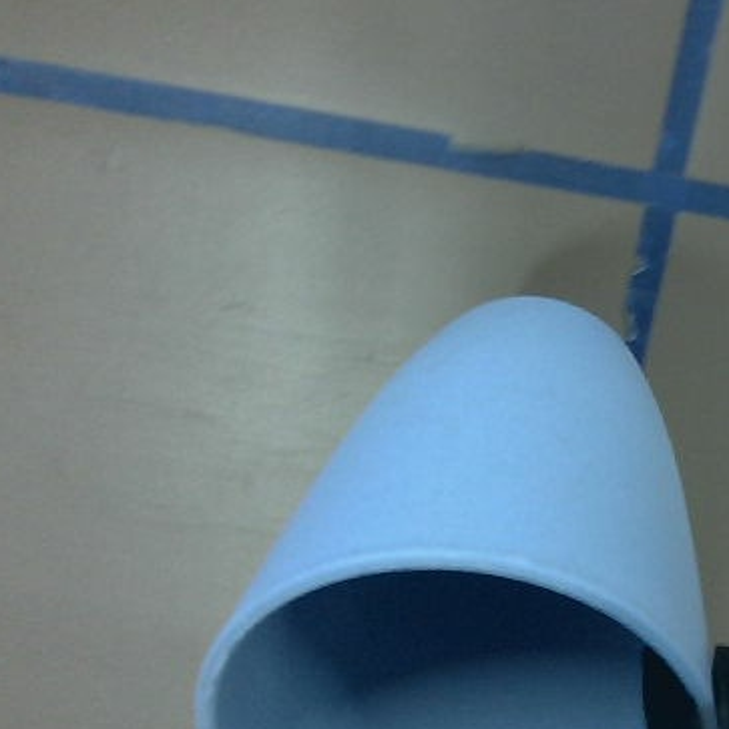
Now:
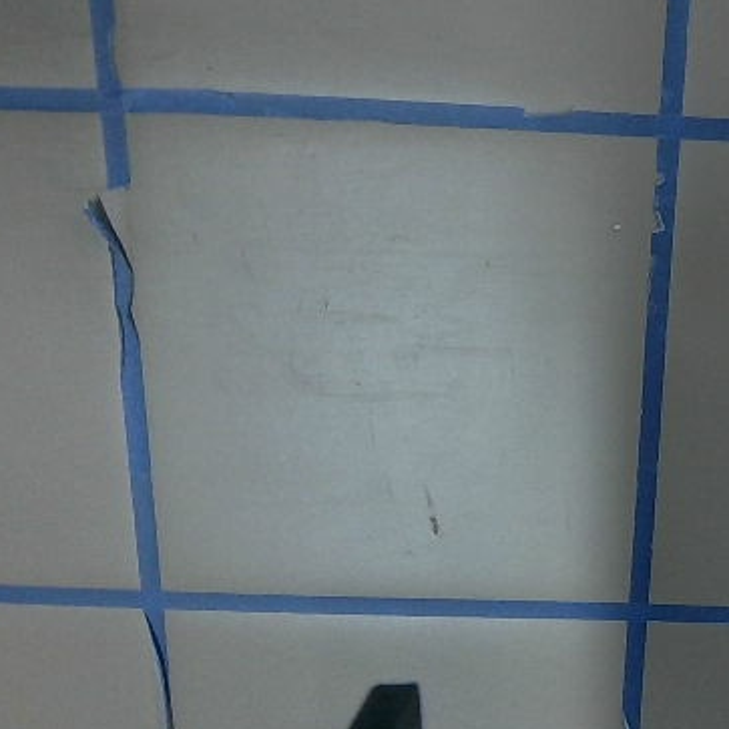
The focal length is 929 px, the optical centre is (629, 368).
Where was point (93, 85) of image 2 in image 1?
out of view
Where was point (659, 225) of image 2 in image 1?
[629, 332]
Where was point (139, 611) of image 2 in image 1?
out of view
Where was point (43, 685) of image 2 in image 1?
out of view
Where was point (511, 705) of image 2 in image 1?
out of view
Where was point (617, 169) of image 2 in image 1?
[577, 244]
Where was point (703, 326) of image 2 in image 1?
hidden
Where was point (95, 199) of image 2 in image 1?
out of view
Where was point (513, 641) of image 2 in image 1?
out of view
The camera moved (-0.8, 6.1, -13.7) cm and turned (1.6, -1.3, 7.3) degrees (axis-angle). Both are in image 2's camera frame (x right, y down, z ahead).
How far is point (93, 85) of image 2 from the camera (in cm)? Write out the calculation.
Match in image 1: out of view, so can't triangulate
Estimated depth ≈ 39.8 cm
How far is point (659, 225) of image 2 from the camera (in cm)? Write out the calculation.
Match in image 1: (629, 332)
Lens distortion: small
Corrected for the turn = (629, 332) rotated by (-1.6, 1.3, -7.3) degrees = (647, 357)
Parallax in y = 357 − 225 = 132 px
Pixels from centre = 357 − 368 = -11 px
Depth = (focal length × move down − pixels from centre × move ahead) / parallax = (929 × 6.1 − (-11) × (-13.7)) / 132 = (5666.9 − 150.7) / 132 = 5516.2 / 132 = 41.8 cm
